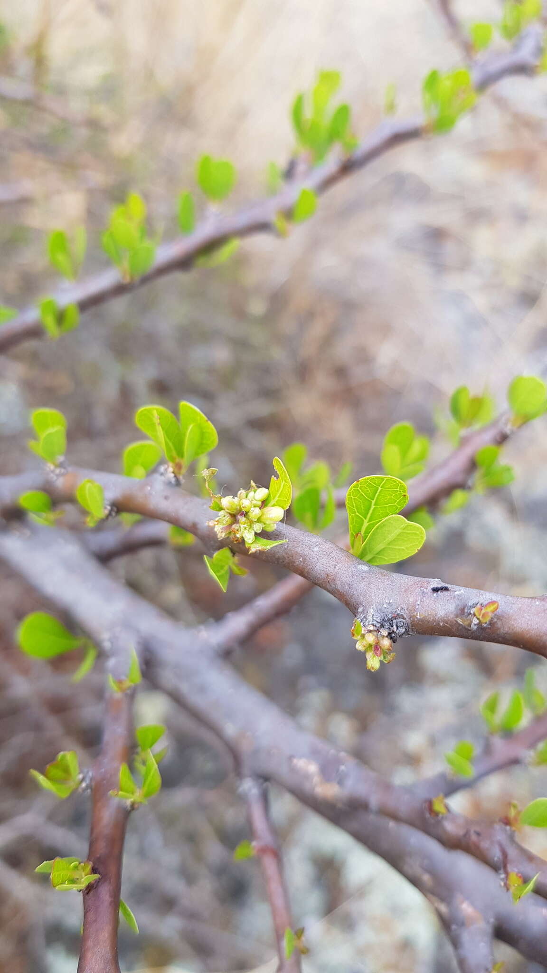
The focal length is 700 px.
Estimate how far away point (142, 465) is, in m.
0.181
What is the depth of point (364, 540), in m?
0.134
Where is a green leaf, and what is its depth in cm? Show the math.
Pixel: (372, 505)
Edges: (349, 538), (393, 477)
Size in pixels = sqrt((393 - 349)^2 + (538 - 477)^2) = 75 px
True size: about 1.4 cm
Depth = focal length * true size / size in pixels = 700 * 1.4 / 75 = 13.1 cm
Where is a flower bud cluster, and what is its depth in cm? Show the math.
Pixel: (245, 515)
Edges: (212, 526), (281, 507)
Size in pixels = sqrt((281 - 212)^2 + (526 - 507)^2) = 72 px
True size: about 1.3 cm
Depth = focal length * true size / size in pixels = 700 * 1.3 / 72 = 12.6 cm
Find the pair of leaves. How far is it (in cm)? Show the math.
Pixel: (381, 520)
Edges: (365, 477), (394, 561)
Size in pixels = sqrt((394 - 365)^2 + (561 - 477)^2) = 89 px
True size: about 1.6 cm
Depth = focal length * true size / size in pixels = 700 * 1.6 / 89 = 12.6 cm
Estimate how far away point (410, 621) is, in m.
0.125
